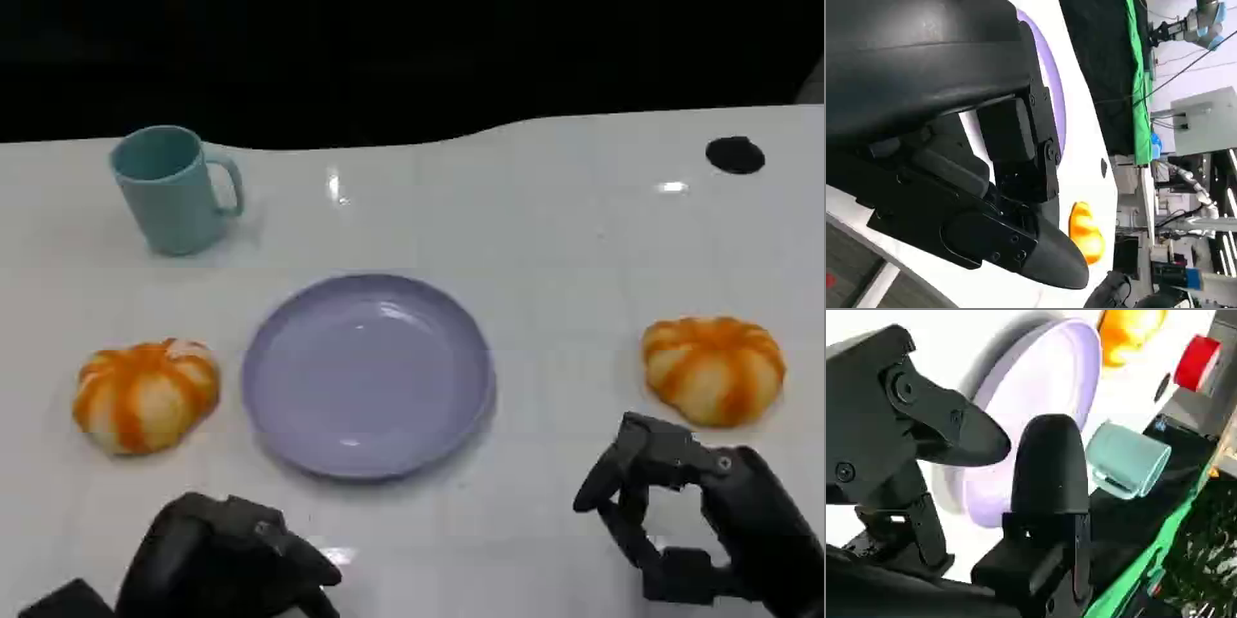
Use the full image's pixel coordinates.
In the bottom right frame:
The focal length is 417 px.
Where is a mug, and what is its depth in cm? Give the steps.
Pixel: (1126, 462)
Opposite edges: (1108, 492), (1137, 431)
Size in pixels = √((1137 − 1108)² + (492 − 431)²) = 68 px
Real size ≈ 9.1 cm
Depth = focal length × real size / size in pixels = 417 × 9.1 / 68 = 55.8 cm
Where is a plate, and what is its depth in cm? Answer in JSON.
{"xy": [1040, 387], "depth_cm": 36.2}
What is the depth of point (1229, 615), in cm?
396.3
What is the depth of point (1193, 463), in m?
1.164
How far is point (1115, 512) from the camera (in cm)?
105.4
